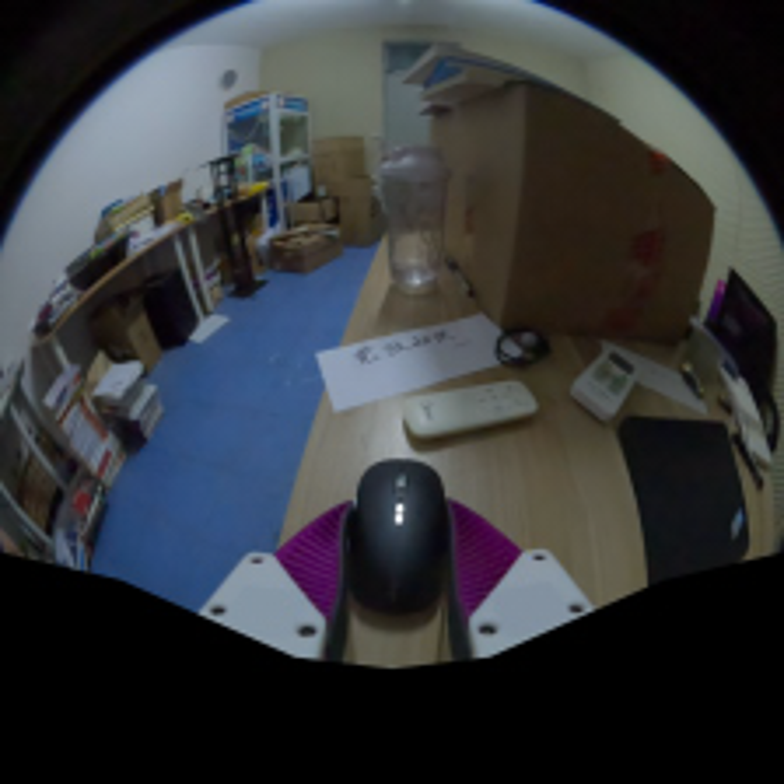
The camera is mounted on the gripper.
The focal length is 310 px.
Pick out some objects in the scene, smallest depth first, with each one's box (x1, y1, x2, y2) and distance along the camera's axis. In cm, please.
white remote control: [402, 382, 539, 438], 24.2 cm
white calculator: [570, 350, 637, 420], 25.9 cm
clear plastic jar: [382, 147, 448, 294], 30.2 cm
white paper sheet: [318, 315, 500, 413], 31.6 cm
large brown cardboard box: [270, 231, 343, 273], 216.8 cm
large brown cardboard box: [312, 136, 368, 196], 222.9 cm
large brown cardboard box: [332, 178, 385, 245], 261.5 cm

